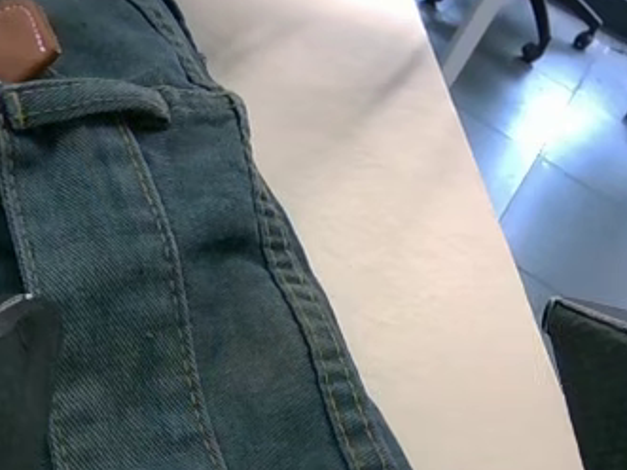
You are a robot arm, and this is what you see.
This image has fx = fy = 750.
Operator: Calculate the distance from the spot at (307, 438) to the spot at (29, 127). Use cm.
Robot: 11.5 centimeters
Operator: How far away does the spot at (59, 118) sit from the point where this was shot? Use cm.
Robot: 21.3 centimeters
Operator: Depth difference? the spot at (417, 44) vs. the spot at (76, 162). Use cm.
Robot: 20.8 centimeters
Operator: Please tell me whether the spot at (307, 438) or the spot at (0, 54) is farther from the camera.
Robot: The spot at (0, 54)
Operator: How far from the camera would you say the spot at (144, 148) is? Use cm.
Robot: 22.7 centimeters
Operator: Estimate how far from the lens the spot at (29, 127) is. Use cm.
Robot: 20.7 centimeters
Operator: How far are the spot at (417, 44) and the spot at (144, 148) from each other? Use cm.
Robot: 23.3 centimeters
